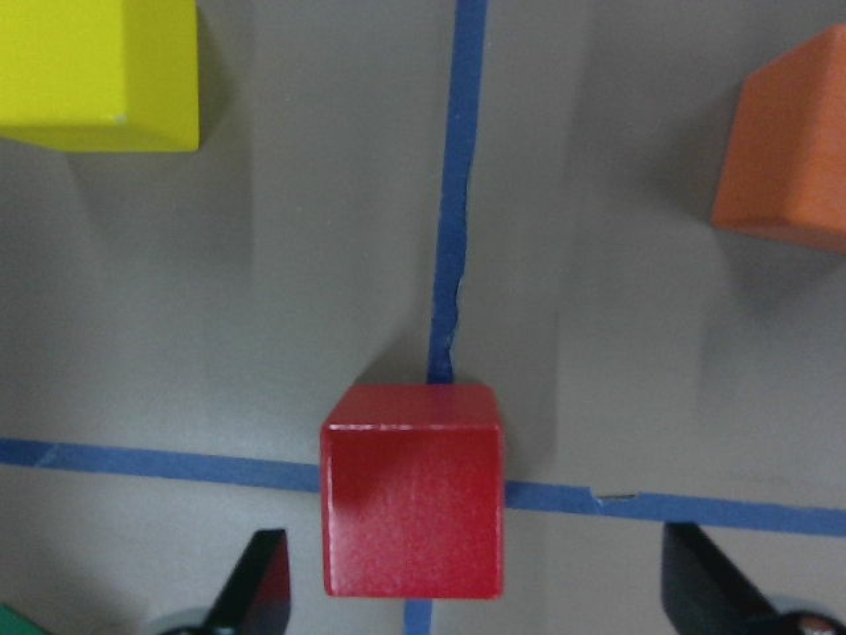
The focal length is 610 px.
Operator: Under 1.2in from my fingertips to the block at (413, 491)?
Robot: yes
